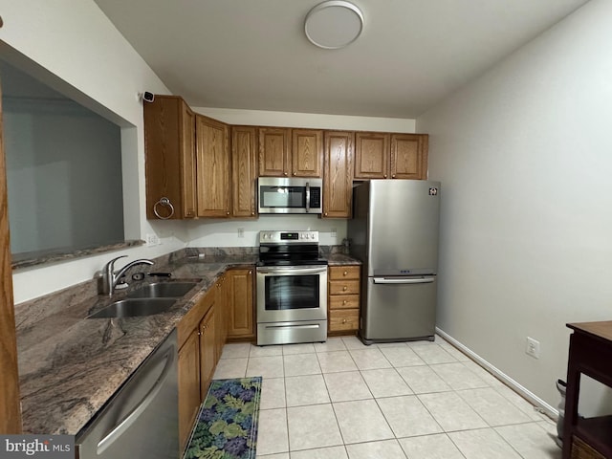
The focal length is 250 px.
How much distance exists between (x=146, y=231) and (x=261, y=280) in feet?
3.73

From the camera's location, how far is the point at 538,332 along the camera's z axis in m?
1.79

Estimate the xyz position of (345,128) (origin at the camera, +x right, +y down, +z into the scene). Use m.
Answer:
(0.52, -1.32, 3.26)

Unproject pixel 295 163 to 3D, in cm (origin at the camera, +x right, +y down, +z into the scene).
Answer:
(-13, -77, 291)

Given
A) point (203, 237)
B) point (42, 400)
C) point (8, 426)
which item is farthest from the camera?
point (203, 237)

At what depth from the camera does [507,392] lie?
6.38 feet

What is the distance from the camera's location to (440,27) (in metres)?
1.70

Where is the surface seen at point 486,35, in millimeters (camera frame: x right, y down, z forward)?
(1292, -1388, 1785)

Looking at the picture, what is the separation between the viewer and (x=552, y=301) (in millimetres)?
1703

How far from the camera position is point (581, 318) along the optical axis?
1.54m

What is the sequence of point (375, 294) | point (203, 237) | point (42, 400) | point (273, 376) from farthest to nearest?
point (203, 237)
point (375, 294)
point (273, 376)
point (42, 400)

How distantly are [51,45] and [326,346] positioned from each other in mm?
2940

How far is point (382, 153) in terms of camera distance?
3.06m

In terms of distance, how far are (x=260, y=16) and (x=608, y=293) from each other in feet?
8.81

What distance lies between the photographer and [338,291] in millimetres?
2766

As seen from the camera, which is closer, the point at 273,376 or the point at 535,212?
the point at 535,212

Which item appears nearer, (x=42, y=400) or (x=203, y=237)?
(x=42, y=400)

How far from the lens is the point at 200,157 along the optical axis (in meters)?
2.46

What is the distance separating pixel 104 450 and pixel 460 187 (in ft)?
9.84

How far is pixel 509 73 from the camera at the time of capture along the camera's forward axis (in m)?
2.01

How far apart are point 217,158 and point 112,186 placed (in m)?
0.98

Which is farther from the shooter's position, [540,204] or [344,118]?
[344,118]

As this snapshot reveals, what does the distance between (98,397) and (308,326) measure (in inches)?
85.5
